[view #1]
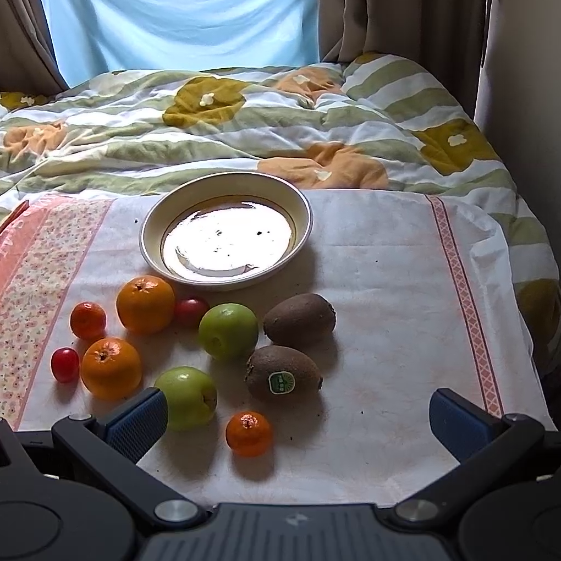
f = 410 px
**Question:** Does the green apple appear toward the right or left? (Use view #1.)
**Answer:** left

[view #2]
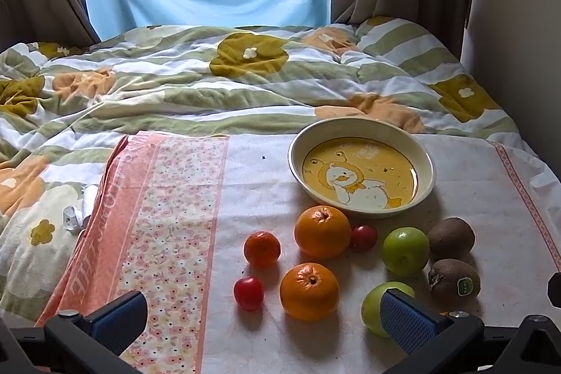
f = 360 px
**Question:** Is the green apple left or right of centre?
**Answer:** right

